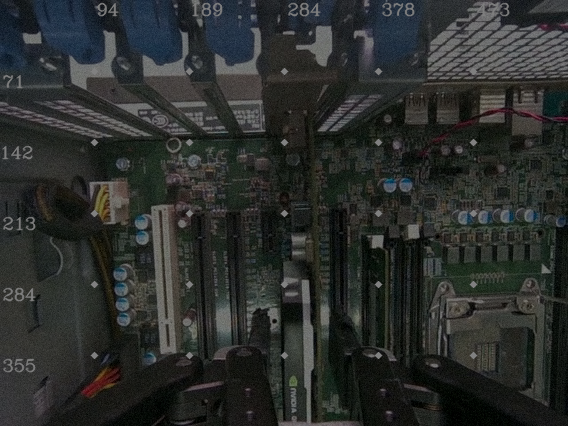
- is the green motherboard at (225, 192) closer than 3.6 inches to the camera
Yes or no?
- no
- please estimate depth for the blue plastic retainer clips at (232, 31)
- 3.4 inches
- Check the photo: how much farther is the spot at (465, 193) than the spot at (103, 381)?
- 1.3 inches
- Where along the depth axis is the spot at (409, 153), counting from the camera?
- 8.0 inches
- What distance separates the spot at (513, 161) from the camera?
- 8.3 inches
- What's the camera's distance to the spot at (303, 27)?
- 3.7 inches
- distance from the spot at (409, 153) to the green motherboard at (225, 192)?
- 4.3 inches
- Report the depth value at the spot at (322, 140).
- 8.2 inches
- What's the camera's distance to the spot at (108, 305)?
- 8.2 inches
